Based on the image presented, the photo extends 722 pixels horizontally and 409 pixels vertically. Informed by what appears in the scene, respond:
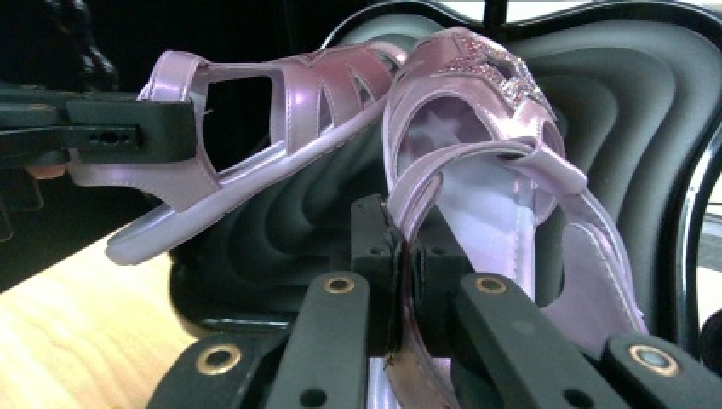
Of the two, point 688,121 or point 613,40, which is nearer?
point 688,121

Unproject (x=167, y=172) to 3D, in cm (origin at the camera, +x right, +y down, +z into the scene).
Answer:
(-8.1, -1.3, 15.5)

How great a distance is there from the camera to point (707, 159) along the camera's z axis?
0.577 feet

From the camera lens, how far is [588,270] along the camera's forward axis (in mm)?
113

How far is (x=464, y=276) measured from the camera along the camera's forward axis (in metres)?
0.075

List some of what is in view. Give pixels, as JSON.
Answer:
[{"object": "matching lilac sandal", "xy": [475, 161]}]

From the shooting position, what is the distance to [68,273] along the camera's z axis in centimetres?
40.9

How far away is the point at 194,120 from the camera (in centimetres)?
15.0

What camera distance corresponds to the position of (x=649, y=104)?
199mm

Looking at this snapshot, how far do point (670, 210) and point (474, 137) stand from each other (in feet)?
0.370

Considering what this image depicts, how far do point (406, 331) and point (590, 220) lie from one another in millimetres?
81

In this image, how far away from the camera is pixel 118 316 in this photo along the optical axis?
353 mm

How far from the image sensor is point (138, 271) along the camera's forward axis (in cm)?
40.3

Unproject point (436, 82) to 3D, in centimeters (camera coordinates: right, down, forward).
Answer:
(2.3, -3.7, 11.2)

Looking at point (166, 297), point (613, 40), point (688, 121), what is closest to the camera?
point (688, 121)

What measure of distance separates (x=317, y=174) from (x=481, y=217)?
15.2cm

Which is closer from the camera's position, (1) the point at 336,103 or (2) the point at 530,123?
(2) the point at 530,123

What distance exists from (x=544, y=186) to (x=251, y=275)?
0.175 metres
